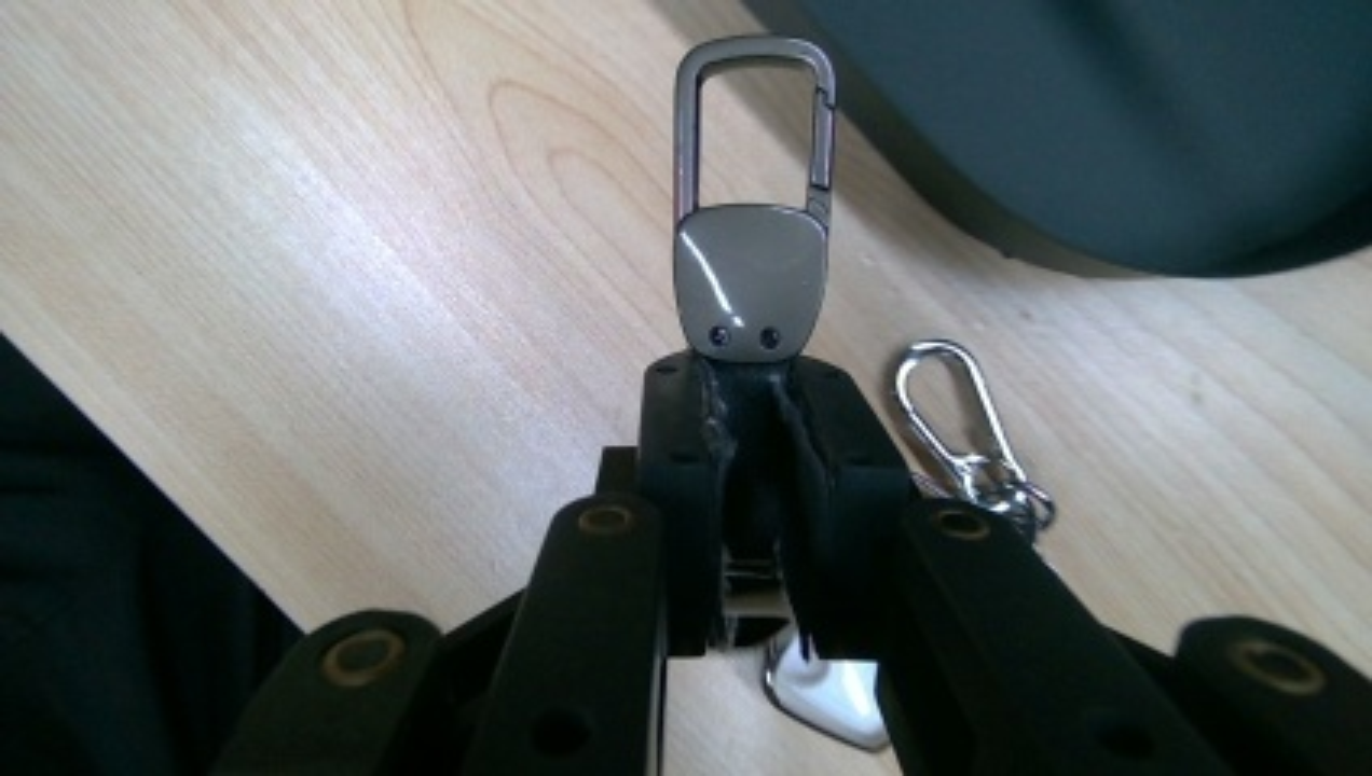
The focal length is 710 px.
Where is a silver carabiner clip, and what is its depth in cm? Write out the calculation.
Position in the image: (988, 476)
Opposite edges: (939, 460), (1002, 426)
Span in pixels = √((1002 - 939)² + (460 - 426)²) = 72 px
True span ≈ 1.8 cm
Distance = focal length · true span / span in pixels = 710 · 1.8 / 72 = 17.8 cm
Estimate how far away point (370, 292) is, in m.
0.18
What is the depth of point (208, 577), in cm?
24.0
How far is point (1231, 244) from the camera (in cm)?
16.5
